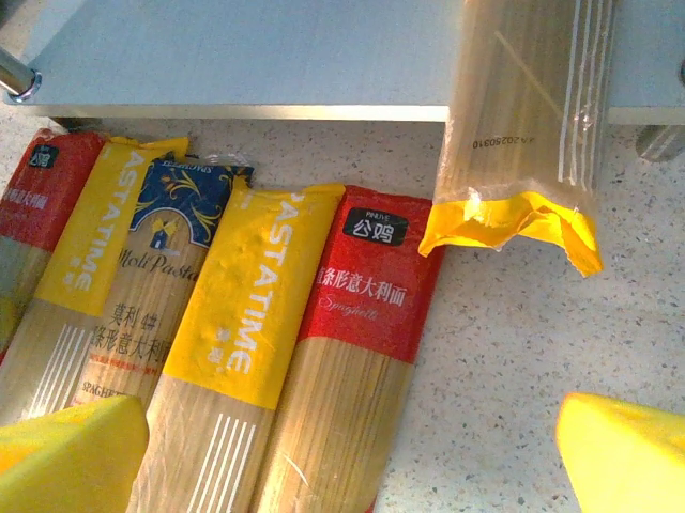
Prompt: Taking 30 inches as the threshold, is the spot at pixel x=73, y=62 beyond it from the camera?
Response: no

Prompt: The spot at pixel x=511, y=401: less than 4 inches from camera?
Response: no

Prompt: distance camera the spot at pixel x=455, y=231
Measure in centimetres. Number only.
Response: 19.7

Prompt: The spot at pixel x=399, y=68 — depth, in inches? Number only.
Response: 10.0

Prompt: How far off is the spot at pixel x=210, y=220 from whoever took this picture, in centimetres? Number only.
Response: 30.7

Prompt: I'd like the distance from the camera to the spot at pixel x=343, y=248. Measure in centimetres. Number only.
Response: 26.9

